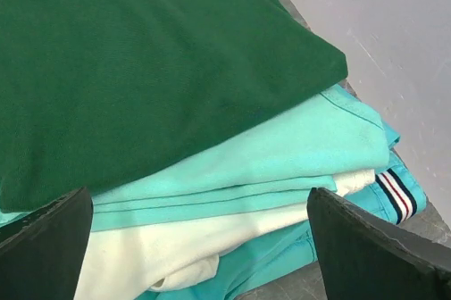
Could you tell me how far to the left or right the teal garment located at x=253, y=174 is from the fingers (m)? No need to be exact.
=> 0.03 m right.
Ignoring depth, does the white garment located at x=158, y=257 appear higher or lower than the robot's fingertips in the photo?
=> Lower.
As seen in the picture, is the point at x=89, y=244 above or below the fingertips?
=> Below.
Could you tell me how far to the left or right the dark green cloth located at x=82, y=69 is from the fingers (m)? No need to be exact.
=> 0.06 m left.
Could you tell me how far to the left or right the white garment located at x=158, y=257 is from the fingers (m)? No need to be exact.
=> 0.02 m left.
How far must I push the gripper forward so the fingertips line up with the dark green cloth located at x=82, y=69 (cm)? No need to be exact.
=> 9 cm.
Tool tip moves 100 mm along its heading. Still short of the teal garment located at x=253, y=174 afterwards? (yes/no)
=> No.
